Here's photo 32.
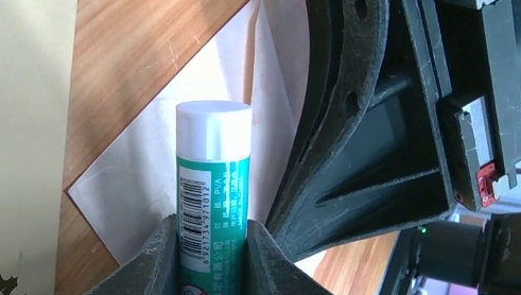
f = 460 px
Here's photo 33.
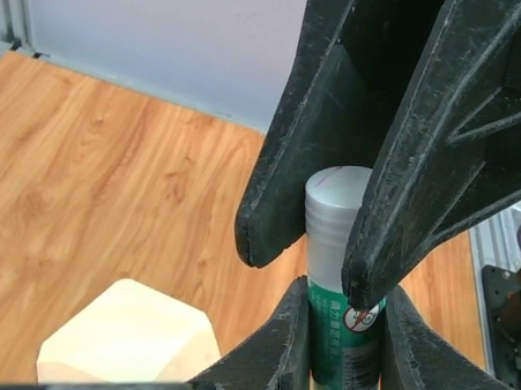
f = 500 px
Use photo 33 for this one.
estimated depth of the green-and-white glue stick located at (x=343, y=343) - 120 mm
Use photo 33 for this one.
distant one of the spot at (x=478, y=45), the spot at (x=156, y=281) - the spot at (x=156, y=281)
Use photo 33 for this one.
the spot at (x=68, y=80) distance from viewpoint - 760 mm
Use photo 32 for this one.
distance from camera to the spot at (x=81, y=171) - 116 mm
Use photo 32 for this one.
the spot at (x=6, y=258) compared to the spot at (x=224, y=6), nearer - the spot at (x=6, y=258)
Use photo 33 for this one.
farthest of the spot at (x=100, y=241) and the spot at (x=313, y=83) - the spot at (x=100, y=241)
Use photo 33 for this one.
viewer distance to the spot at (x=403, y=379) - 77 mm
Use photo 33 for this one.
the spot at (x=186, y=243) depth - 612 mm
